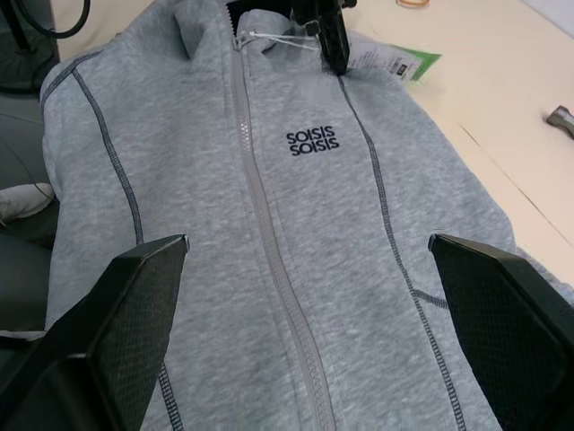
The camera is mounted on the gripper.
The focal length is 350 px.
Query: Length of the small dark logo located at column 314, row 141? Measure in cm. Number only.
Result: 4.0
